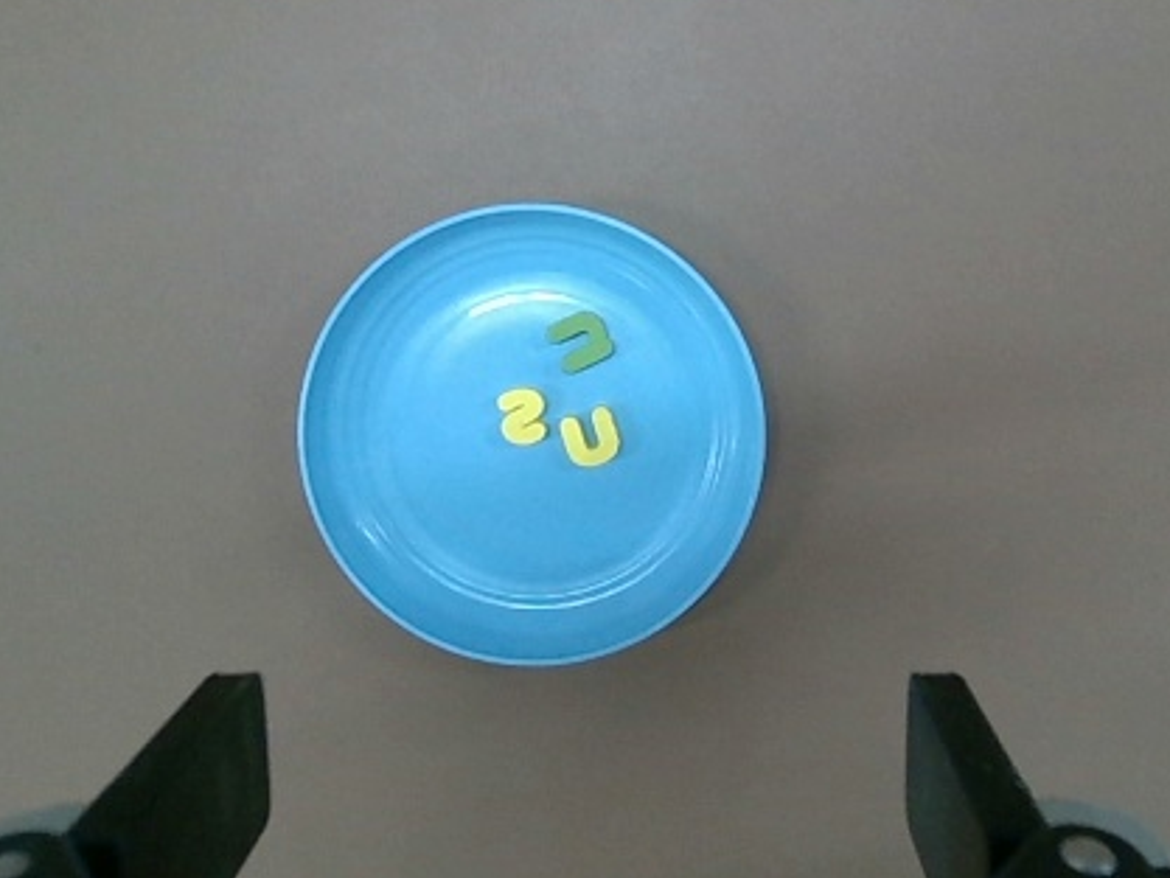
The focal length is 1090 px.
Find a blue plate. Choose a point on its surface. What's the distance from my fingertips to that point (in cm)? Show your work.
Where the fingertips would meet: pixel (591, 695), depth ≈ 16.4 cm
Blue plate: pixel (528, 433), depth ≈ 47.5 cm
Forward = object depth - fingertip depth = 47.5 - 16.4 = 31.1 cm
Right of the fingertips ≈ -4.7 cm
Down from the fingertips ≈ 0.3 cm
Total distance = √(forward² + right² + down²) = √(31.1² + (-4.7)² + 0.3²) = 31.5 cm
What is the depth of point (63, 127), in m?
0.472
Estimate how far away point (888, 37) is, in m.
0.474
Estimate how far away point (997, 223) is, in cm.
47.9
